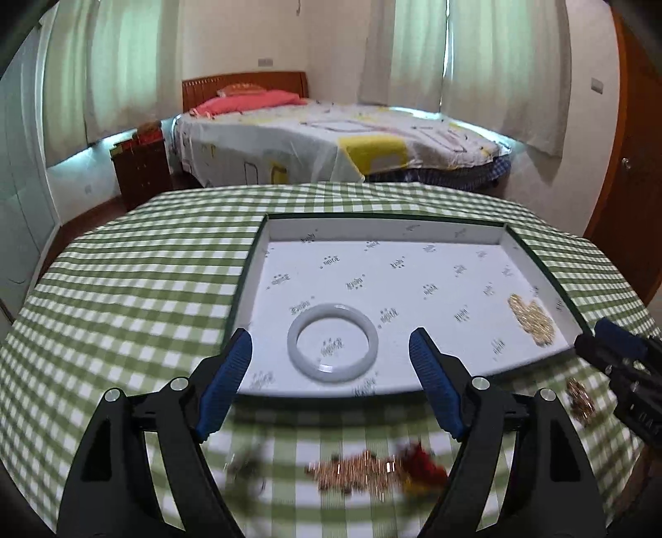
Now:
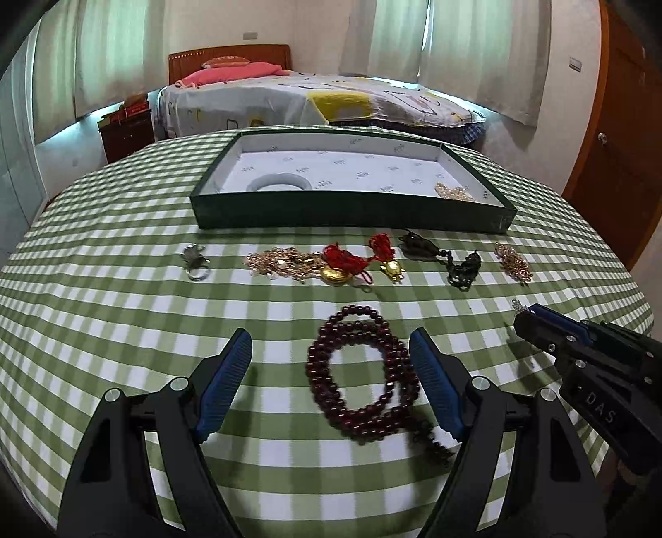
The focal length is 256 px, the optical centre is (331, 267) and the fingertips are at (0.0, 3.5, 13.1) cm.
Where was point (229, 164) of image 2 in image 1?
[258, 269]
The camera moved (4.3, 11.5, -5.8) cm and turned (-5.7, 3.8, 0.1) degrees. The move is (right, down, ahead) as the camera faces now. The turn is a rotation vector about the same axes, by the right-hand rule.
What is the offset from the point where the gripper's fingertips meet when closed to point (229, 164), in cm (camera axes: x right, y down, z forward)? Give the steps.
In image 1: (258, 269)
Lens distortion: too large to triangulate
Depth by eye ~ 29.0 cm
Right of the camera ~ -13.0 cm
Down from the camera ~ -13.2 cm
Offset = (right, down, depth) - fingertips = (-13.0, -13.2, 29.0) - (0.0, 3.5, 13.1) = (-13.0, -16.7, 15.9) cm
Between the fingers? no
